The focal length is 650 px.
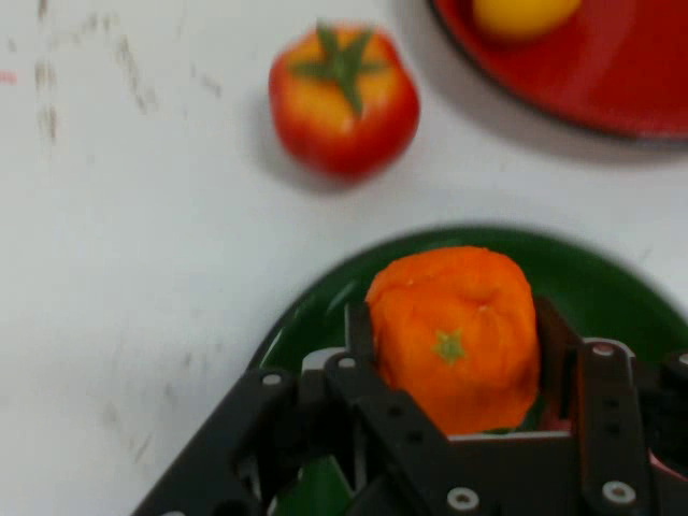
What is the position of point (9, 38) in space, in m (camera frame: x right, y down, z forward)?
(-0.198, -0.129, 0.387)

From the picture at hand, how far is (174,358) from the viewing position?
1.028ft

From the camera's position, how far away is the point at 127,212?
1.120ft

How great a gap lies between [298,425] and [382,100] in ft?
0.604

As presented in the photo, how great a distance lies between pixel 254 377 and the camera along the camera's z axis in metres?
0.141

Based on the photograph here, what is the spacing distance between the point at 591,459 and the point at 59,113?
34.7 cm

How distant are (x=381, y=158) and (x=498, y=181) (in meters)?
0.069

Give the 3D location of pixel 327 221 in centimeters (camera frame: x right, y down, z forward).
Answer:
(-0.9, -1.8, 33.0)

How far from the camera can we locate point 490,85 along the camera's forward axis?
32.8cm

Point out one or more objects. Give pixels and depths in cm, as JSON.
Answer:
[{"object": "green plate", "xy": [614, 290], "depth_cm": 28.0}, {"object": "tomato", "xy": [341, 96], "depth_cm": 28.6}, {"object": "orange fruit", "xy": [456, 333], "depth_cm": 16.7}]

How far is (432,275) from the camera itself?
0.185 meters

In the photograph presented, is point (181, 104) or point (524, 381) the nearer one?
point (524, 381)

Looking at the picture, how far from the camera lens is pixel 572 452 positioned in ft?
0.371

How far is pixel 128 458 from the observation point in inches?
11.84

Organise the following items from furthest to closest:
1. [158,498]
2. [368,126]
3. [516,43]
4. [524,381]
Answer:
[516,43]
[368,126]
[524,381]
[158,498]

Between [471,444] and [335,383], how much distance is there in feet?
0.105

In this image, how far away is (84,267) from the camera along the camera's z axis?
33.3 cm

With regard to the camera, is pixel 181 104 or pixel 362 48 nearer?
pixel 362 48
